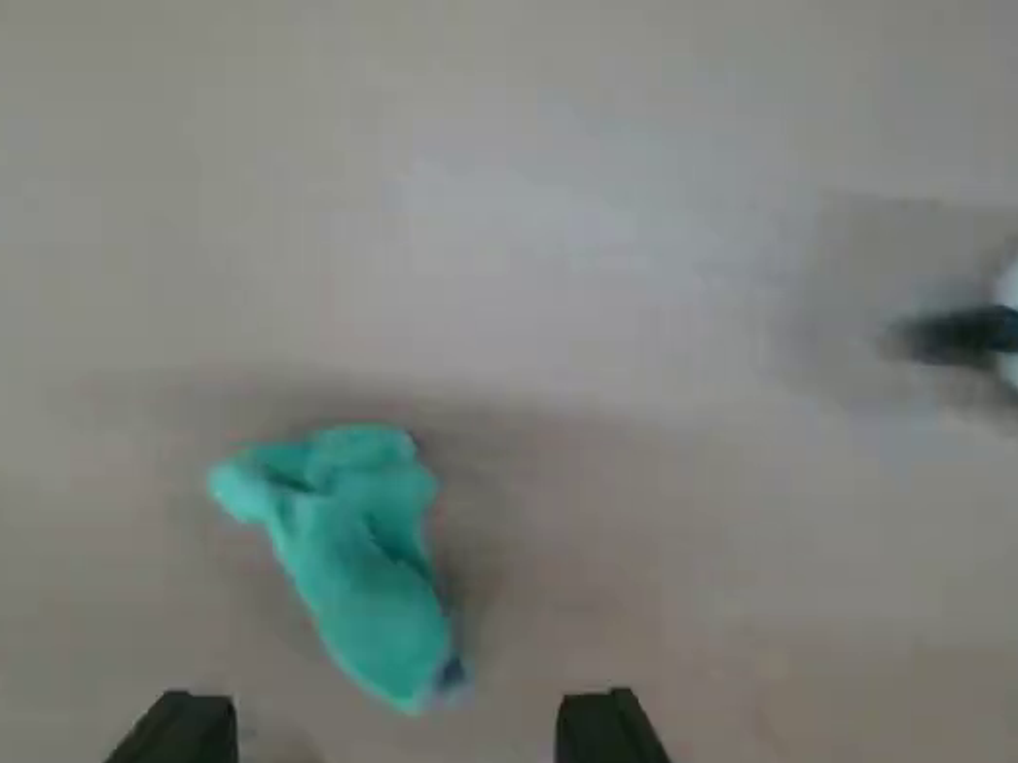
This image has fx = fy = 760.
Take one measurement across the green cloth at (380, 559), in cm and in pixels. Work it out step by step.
Actual span ≈ 13.8 cm
Edges: (293, 443), (458, 664)
Span in pixels = √((458 − 293)² + (664 − 443)²) = 276 px
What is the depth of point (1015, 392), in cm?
34.4
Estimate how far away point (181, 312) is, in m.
0.353
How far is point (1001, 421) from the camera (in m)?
0.348
